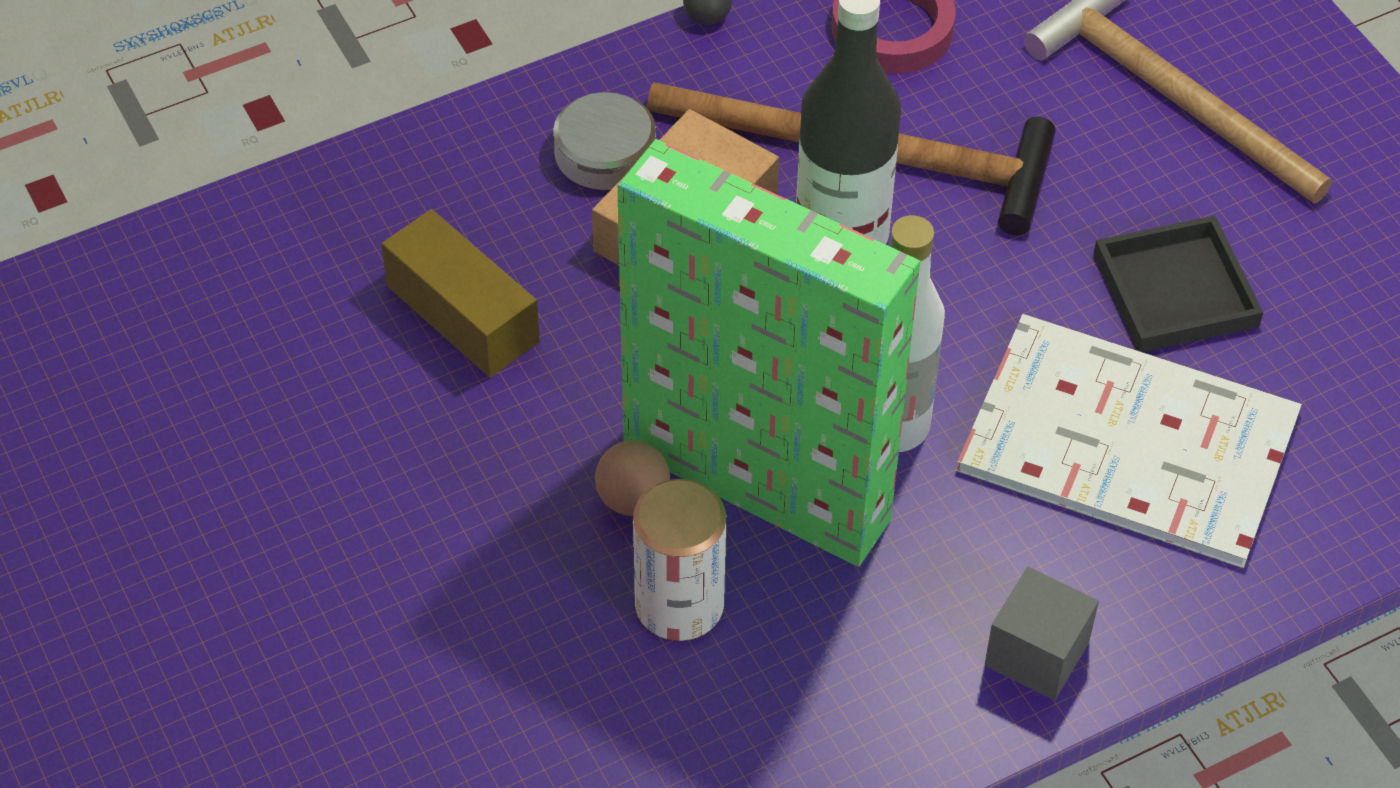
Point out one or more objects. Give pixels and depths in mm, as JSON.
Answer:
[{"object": "box", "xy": [461, 292], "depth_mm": 2157}]

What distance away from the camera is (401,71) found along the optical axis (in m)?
3.309

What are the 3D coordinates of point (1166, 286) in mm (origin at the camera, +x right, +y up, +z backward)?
(377, 87, -2233)

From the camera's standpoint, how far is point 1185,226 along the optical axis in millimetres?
2250

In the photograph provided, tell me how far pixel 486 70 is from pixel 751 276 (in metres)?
1.495

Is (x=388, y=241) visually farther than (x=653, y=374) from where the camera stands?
Yes

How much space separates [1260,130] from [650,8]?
121.8cm

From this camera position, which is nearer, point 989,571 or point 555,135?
point 989,571

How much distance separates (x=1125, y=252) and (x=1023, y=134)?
13.8cm

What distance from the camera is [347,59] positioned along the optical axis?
10.892 ft

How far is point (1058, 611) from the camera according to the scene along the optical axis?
1985 millimetres

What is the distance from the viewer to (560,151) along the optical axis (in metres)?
2.280

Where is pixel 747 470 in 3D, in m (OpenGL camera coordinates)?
(0.035, -0.057, -2.060)

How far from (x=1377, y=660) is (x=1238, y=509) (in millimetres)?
815

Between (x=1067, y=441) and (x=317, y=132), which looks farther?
(x=317, y=132)

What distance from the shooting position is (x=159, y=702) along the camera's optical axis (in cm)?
200.1

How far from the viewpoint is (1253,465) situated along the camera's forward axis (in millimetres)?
2117

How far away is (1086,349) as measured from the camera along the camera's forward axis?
218.2 centimetres
